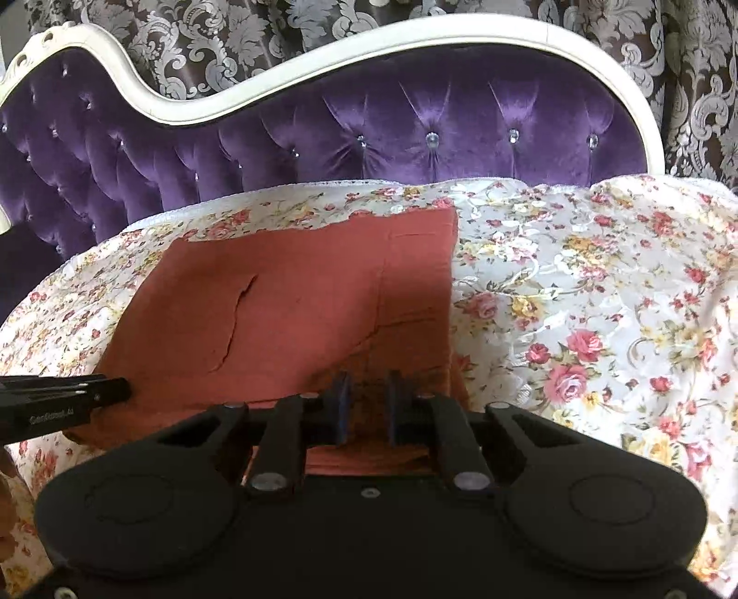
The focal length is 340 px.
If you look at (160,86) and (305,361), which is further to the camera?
(160,86)

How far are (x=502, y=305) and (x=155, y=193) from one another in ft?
1.983

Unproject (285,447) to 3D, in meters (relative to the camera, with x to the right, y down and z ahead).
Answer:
(-0.019, 0.031, 0.068)

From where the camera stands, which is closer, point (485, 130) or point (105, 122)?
point (485, 130)

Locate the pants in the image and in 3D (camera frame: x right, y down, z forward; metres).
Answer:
(300, 300), at (-0.047, -0.001, 0.223)

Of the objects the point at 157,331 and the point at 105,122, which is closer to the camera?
the point at 157,331

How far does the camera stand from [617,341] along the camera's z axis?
0.180 metres

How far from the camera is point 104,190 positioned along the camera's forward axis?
1.651 feet

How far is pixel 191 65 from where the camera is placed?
0.441 metres

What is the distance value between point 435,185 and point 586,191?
7.20 inches

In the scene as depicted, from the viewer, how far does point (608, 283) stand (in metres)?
0.218

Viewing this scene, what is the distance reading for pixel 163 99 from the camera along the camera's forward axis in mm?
459

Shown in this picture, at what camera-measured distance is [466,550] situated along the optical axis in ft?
0.132

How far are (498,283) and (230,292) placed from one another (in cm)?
20.1

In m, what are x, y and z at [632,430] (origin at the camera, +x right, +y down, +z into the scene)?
(0.142, 0.070, 0.138)

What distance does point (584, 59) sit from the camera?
0.909ft

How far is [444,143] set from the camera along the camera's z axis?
37.2cm

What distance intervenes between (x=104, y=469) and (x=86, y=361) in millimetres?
331
